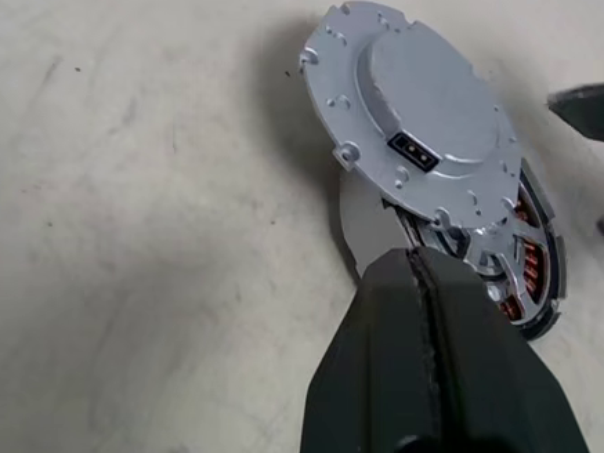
Q: Range to point (144, 434) (centimetres)? Roughly is fine.
A: 14 cm.
Q: Is point (559, 310) set back farther from the camera than point (116, 57)? Reply YES or NO.
A: YES.
Q: i need the depth for point (279, 347)
Use centimetres. Roughly is fine.
A: 17 cm.
Q: Out of point (159, 406) and point (423, 80), which is closer in?
A: Point (159, 406).
Q: Not the pixel distance, the real one: how far is point (559, 310) from point (116, 57) (centimetres)? Roughly is fine.
A: 21 cm.
Q: Work out how far point (159, 406) is from point (279, 347). Use centimetres. Roughly is fine.
A: 4 cm.
Q: At what distance from the camera does point (245, 402) appear (centimetres)? Roughly is fine.
A: 15 cm.
